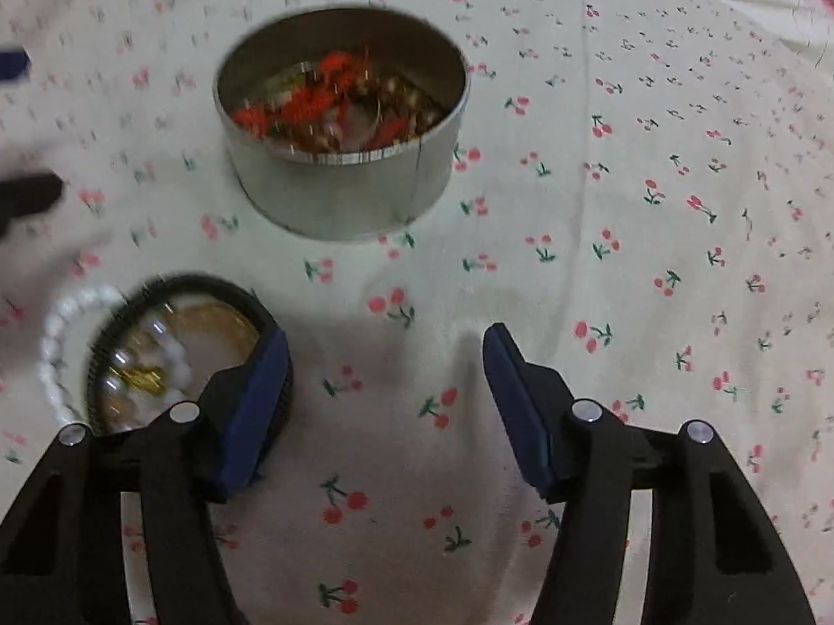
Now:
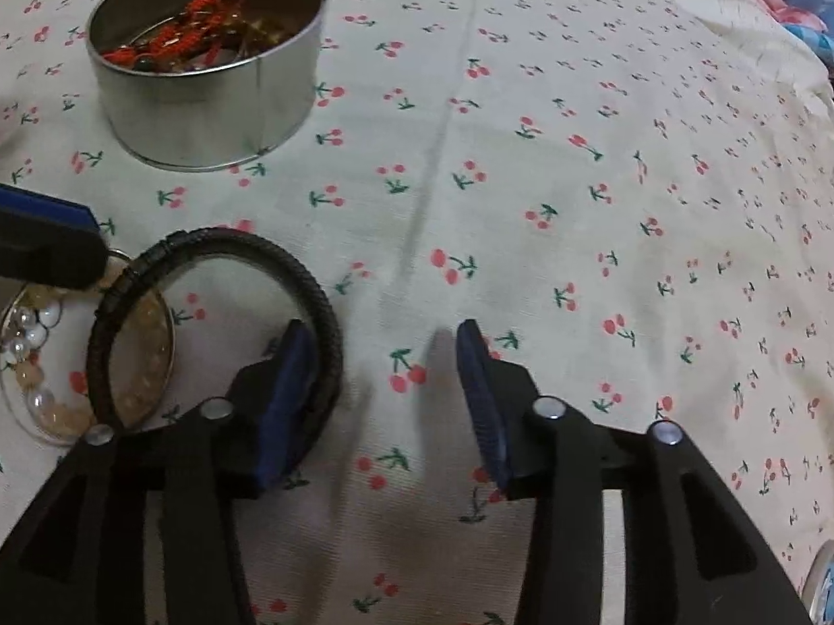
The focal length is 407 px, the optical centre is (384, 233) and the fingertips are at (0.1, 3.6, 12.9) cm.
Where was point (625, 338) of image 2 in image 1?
[729, 394]
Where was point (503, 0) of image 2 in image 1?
[609, 41]
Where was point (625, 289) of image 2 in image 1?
[732, 347]
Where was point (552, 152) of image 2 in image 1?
[675, 217]
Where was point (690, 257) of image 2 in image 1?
[786, 311]
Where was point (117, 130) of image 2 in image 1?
[249, 193]
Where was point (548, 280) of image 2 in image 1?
[671, 345]
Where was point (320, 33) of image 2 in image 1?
[468, 105]
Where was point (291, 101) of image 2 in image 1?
[438, 170]
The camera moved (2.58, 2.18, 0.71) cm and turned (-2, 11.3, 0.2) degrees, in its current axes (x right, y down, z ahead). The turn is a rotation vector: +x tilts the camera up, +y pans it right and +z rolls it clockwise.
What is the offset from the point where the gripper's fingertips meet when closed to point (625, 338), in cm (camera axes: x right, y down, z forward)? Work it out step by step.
Same point in image 1: (729, 394)
Lens distortion: too large to triangulate
Depth ≈ 13.8 cm
Right of the camera ≈ 9.6 cm
Down from the camera ≈ 4.2 cm
Offset = (right, down, depth) − fingertips = (9.6, 4.2, 13.8) − (0.1, 3.6, 12.9) = (9.5, 0.6, 0.9) cm
Between the fingers? no
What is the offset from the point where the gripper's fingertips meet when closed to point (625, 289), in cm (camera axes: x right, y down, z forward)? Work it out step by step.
Same point in image 1: (732, 347)
Lens distortion: too large to triangulate
Depth ≈ 14.8 cm
Right of the camera ≈ 10.1 cm
Down from the camera ≈ 2.4 cm
Offset = (right, down, depth) − fingertips = (10.1, 2.4, 14.8) − (0.1, 3.6, 12.9) = (10.0, -1.2, 1.9) cm
Between the fingers? no
